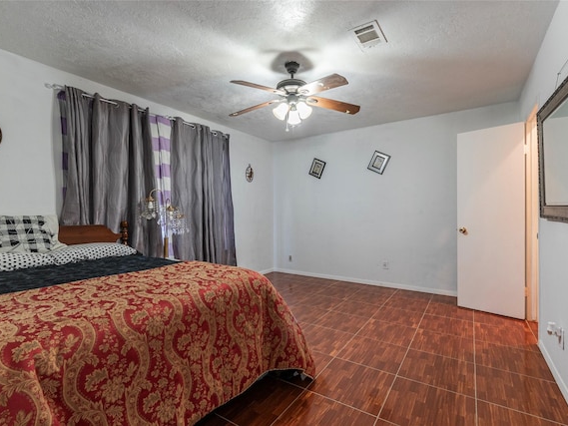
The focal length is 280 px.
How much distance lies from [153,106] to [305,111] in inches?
76.6

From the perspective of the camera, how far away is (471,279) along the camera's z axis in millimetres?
3113

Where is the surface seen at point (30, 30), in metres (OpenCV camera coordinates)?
(-1.78, -1.28, 2.03)

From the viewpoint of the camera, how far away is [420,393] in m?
1.73

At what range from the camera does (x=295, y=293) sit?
3.85 metres

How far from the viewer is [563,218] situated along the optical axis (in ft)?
5.22

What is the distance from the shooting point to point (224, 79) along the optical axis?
2717 millimetres

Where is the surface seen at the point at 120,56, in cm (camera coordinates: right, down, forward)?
(-133, -128, 234)

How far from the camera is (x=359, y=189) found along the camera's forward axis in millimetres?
4345

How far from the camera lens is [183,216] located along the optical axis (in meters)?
3.39

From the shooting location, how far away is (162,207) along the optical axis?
332cm

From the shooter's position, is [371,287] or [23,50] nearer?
[23,50]

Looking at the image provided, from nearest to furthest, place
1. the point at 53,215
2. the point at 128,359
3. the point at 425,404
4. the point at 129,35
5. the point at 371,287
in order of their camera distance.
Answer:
1. the point at 128,359
2. the point at 425,404
3. the point at 129,35
4. the point at 53,215
5. the point at 371,287

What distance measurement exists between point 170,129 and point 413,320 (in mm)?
3490

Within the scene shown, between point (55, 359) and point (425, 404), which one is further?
point (425, 404)

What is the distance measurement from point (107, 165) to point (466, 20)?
10.5 feet

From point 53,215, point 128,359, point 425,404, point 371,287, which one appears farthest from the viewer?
point 371,287

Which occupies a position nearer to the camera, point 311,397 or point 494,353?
point 311,397

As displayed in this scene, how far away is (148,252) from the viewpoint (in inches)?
125

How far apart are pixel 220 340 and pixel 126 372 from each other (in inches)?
19.6

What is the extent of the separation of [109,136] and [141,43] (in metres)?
1.08

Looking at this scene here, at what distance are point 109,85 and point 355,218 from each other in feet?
11.5

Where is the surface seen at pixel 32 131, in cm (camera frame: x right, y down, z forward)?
(-212, -69, 243)
